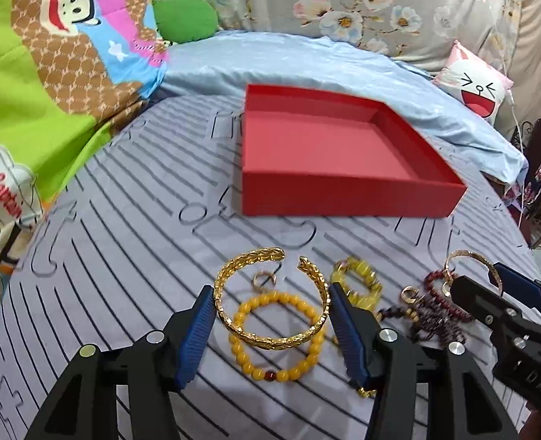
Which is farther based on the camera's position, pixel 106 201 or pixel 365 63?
pixel 365 63

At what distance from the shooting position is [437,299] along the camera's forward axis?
6.44 inches

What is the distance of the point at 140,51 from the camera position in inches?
17.21

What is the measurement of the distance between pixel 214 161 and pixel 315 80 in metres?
0.34

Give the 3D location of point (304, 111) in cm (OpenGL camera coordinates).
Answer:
(5.4, 17.5, -36.7)

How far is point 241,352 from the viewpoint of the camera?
0.454 ft

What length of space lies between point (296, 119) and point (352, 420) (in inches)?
14.75

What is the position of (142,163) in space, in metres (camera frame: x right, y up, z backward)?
(-0.153, 0.069, -0.260)

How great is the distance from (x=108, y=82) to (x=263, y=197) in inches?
16.91

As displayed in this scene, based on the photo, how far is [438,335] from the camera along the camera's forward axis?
0.15m

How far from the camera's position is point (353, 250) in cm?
20.2

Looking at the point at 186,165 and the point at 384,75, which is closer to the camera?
the point at 186,165

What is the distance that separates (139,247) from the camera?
183 millimetres

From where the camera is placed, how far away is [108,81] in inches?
13.73

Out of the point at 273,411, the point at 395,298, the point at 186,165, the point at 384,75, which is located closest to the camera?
the point at 273,411

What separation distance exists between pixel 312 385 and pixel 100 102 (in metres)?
0.47

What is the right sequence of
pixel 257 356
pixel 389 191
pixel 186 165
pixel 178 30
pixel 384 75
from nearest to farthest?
pixel 257 356 → pixel 389 191 → pixel 186 165 → pixel 384 75 → pixel 178 30

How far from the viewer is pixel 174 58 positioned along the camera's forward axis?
1.694 feet

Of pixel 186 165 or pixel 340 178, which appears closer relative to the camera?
pixel 340 178

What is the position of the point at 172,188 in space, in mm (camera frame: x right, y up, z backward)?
(-100, 32, -234)

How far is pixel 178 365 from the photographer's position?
0.205ft

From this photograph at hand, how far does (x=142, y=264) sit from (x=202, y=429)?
0.424 feet

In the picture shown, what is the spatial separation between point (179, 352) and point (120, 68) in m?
0.55
